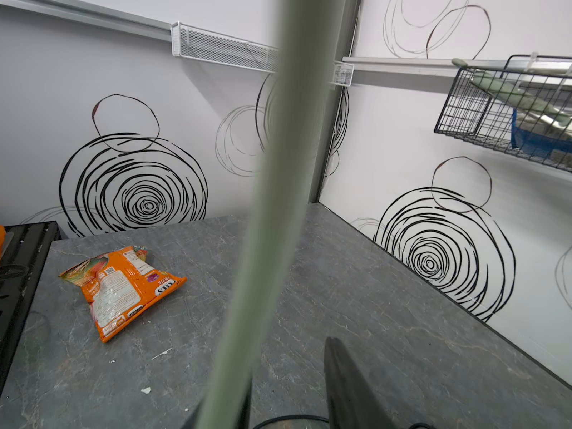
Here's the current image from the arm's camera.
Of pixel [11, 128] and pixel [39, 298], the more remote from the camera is pixel [11, 128].
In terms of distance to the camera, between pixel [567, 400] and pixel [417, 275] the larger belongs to pixel [417, 275].
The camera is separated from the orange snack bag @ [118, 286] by 37 cm.
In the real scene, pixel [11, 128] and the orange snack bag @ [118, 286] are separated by 37 cm, point to point.
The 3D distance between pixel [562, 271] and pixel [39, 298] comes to 86 cm.
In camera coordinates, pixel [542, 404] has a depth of 35 cm.
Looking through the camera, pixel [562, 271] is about 41 cm away.
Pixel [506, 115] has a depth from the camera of 42 cm.
